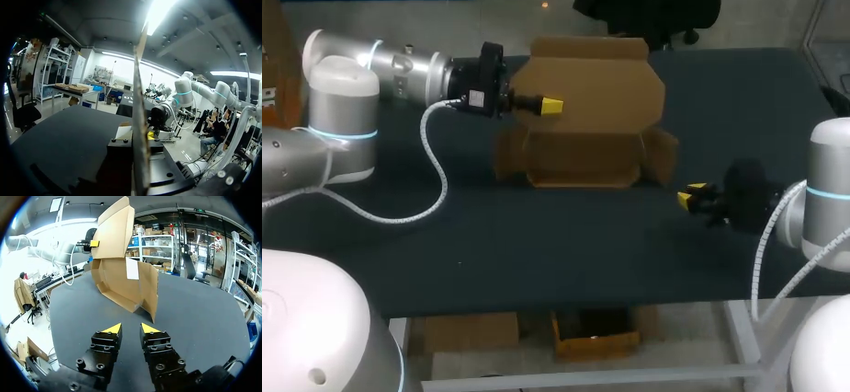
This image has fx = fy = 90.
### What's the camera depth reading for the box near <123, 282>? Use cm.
27.4 centimeters.

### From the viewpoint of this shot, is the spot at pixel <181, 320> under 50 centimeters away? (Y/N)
Y.

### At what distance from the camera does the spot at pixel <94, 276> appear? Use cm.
35.5 centimeters.

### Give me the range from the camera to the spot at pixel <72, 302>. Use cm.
30.8 centimeters.

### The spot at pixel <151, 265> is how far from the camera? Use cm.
15.9 centimeters.

